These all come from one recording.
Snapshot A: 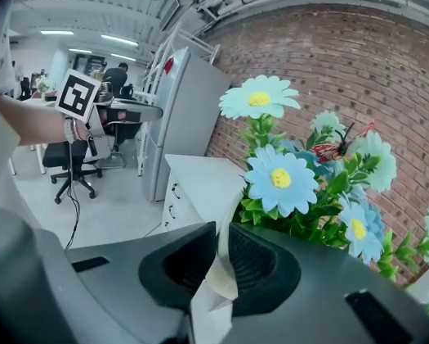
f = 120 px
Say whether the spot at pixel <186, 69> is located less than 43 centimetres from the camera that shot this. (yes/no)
No.

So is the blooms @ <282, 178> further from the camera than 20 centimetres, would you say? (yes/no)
No.

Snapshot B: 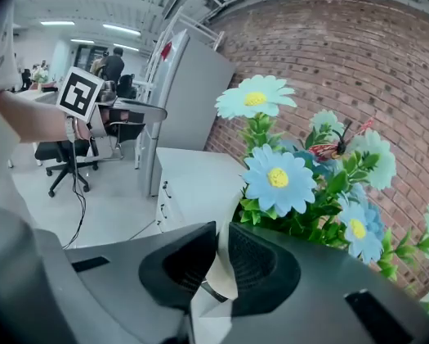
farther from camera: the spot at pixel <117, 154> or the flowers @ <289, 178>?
The spot at pixel <117, 154>.

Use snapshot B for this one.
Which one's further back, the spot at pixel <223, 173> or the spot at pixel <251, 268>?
The spot at pixel <223, 173>.

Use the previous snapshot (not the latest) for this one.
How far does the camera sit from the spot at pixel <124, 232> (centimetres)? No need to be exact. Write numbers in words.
Ninety centimetres.

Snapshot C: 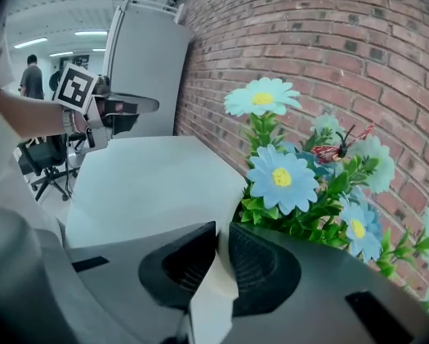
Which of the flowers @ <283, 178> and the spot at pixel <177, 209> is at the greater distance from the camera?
The spot at pixel <177, 209>.

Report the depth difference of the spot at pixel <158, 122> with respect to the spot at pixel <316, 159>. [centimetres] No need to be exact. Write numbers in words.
Seventy-nine centimetres.

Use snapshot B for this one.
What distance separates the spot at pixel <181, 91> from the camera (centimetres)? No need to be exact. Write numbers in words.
Eighty centimetres.

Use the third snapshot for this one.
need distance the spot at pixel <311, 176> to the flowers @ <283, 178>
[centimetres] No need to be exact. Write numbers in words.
Three centimetres.

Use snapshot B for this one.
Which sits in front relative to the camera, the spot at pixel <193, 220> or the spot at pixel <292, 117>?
The spot at pixel <193, 220>.

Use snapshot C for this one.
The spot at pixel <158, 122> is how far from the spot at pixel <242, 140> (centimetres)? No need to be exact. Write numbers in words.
Seventy-one centimetres.

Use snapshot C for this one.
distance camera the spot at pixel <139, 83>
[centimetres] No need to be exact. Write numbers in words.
Sixty-four centimetres.

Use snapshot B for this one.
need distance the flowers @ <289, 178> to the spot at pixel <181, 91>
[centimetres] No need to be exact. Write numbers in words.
Ninety-eight centimetres.

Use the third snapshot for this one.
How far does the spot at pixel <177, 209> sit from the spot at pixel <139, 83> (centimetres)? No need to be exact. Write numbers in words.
Eighty-five centimetres.

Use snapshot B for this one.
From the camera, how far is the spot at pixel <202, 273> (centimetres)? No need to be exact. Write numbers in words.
Nine centimetres.

